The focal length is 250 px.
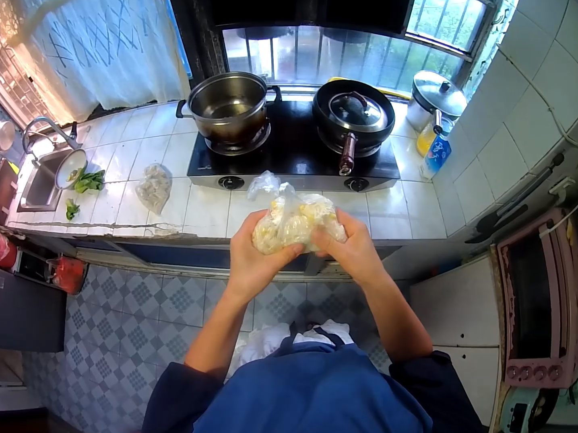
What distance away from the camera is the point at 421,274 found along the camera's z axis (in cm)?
128.1

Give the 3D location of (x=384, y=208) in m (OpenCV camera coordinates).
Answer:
(0.325, -0.030, 0.804)

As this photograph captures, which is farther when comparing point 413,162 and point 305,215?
point 413,162

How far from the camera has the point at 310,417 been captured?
211mm

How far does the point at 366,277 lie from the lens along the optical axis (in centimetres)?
31.5

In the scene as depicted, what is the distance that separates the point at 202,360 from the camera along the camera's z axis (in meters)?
0.324

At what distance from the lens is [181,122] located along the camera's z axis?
950 mm

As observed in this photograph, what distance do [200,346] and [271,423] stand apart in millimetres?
175

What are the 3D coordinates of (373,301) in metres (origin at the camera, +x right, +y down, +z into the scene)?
(0.129, 0.127, 0.342)

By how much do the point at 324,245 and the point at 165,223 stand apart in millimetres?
651

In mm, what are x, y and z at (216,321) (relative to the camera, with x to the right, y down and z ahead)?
(-103, 152, 326)

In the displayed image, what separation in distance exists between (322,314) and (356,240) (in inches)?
46.88

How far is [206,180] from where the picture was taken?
31.30 inches

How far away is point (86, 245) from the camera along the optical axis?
1.252 meters

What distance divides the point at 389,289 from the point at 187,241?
0.652 meters

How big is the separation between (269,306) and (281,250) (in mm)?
1148

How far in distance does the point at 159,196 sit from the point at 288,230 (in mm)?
641

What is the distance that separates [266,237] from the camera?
32.2cm

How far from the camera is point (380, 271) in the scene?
31.9 centimetres
